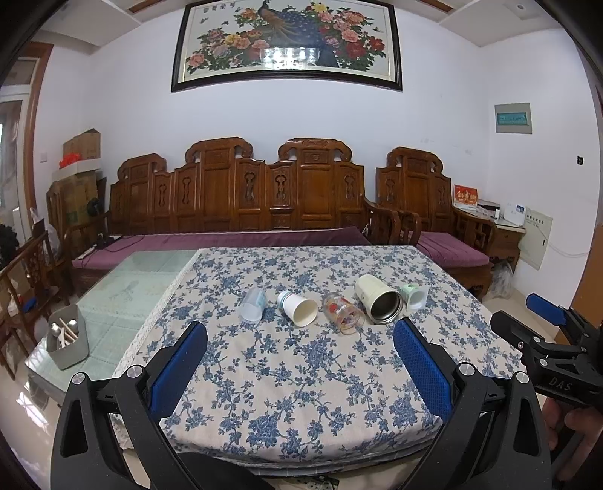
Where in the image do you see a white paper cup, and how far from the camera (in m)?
(297, 307), 0.503 m

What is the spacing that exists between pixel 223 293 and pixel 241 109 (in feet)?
4.650

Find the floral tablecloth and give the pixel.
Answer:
[301, 377]

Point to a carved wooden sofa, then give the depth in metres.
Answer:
[241,196], 1.558 metres

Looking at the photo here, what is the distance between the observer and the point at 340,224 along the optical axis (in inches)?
63.83

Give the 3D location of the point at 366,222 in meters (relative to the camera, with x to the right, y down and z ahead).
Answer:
(0.451, -0.234, 1.553)

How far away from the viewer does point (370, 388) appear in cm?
35.8

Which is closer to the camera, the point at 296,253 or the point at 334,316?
the point at 334,316

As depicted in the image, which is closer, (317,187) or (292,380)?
(292,380)

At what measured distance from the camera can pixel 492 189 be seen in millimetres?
1650

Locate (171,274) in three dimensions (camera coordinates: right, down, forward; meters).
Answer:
(-0.469, 0.066, 0.742)

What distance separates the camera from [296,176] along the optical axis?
1559mm

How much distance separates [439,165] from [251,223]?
1.579 metres

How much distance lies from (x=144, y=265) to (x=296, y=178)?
114.2 cm

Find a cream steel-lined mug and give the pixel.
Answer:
(378, 298)

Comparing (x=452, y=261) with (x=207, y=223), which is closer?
(x=452, y=261)

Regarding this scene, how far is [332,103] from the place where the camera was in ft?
4.684

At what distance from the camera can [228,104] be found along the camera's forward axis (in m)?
1.381

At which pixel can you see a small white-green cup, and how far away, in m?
(414,296), 0.562 m

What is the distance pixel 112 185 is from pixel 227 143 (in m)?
1.124

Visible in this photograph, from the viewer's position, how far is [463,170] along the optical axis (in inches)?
62.96

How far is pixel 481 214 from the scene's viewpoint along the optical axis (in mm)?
1444

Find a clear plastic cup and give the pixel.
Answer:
[253, 304]
